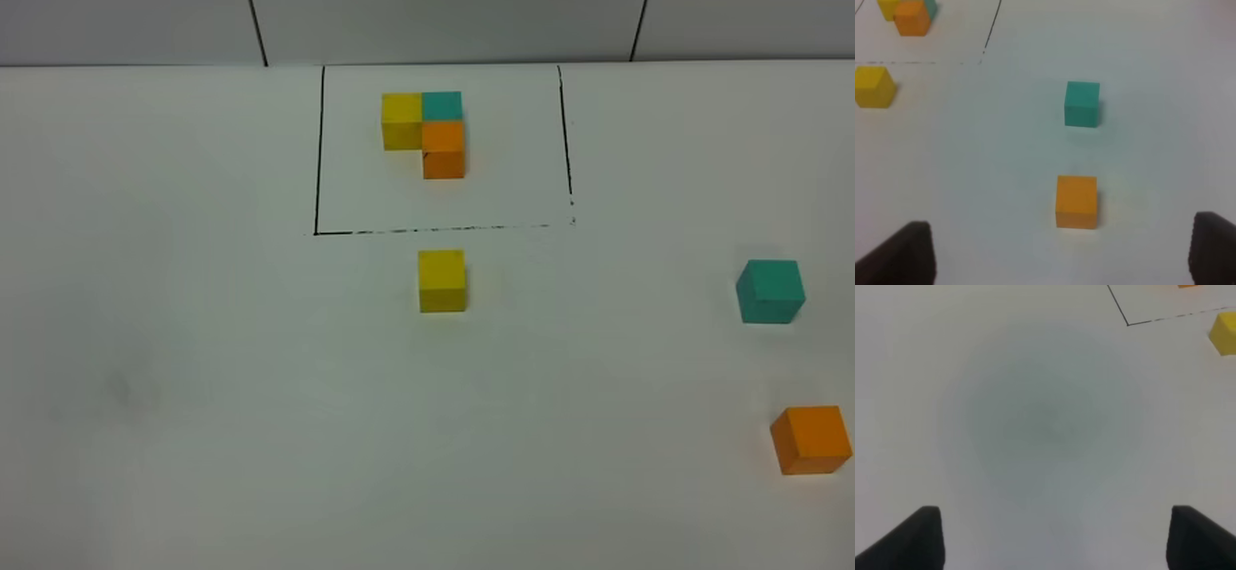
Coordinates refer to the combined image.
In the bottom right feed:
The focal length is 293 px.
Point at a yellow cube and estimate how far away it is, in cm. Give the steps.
Position in the image: (1224, 333)
Edges: (1222, 312), (1222, 355)
Apparent size = 355 - 312 = 43 px
Actual size ≈ 6.3 cm
Distance = focal length * actual size / apparent size = 293 * 6.3 / 43 = 42.9 cm
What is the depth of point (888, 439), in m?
0.394
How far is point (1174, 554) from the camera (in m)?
0.096
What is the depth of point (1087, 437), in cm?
38.0
